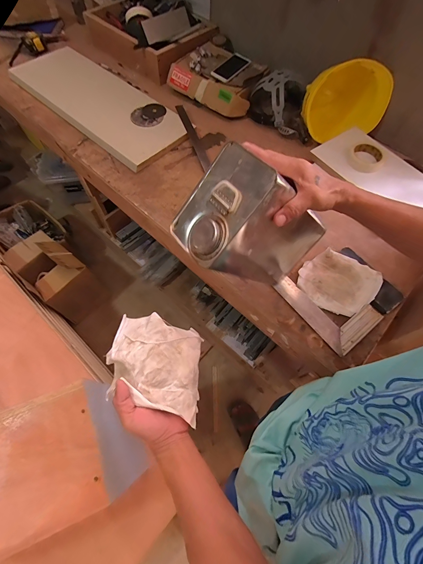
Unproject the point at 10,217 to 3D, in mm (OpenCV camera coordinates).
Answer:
(-964, -310, 1332)

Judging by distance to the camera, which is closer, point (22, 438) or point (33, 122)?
point (22, 438)

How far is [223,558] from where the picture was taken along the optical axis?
1.017ft

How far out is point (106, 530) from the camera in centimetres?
73.2

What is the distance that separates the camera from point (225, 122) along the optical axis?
860 mm

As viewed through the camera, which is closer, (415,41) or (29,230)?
(415,41)

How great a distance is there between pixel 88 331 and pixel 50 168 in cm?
75.9

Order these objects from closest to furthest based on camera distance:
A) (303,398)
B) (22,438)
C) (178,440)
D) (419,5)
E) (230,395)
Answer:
(178,440)
(303,398)
(22,438)
(419,5)
(230,395)

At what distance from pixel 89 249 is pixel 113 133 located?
3.257ft

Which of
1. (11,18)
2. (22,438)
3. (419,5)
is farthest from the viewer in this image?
(11,18)

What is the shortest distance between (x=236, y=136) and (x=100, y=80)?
47.4 centimetres

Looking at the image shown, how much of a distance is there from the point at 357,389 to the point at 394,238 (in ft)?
0.756

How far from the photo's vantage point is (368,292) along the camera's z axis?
607 millimetres

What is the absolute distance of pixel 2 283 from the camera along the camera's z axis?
38.05 inches

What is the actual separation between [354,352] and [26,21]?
4.793ft

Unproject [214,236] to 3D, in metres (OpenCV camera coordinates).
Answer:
(0.006, -0.062, 0.365)

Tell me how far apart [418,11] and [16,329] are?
145.0 centimetres

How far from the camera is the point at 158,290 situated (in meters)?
1.530

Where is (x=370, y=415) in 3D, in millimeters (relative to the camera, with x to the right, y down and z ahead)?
(158, 132, 272)

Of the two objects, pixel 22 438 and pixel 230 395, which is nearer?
pixel 22 438

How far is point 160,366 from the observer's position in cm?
44.1

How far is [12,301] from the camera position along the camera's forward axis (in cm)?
95.8

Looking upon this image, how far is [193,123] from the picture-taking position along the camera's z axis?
2.778 ft
